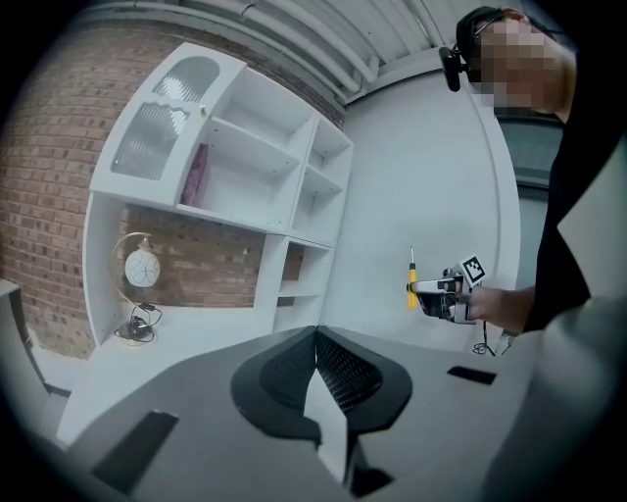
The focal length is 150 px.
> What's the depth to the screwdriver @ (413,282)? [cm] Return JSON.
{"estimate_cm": 31.3}
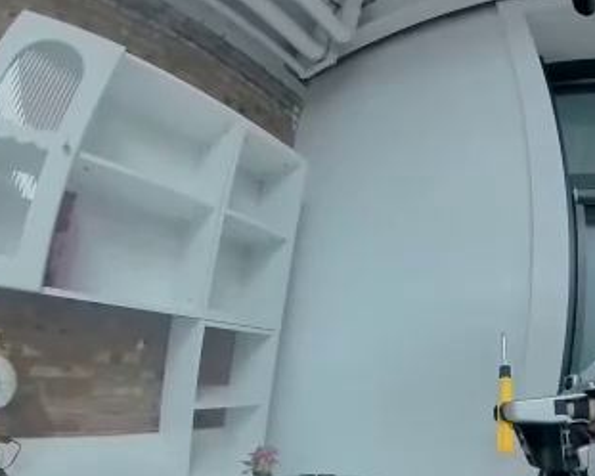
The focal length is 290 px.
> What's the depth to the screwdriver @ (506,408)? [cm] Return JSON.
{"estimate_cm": 25.3}
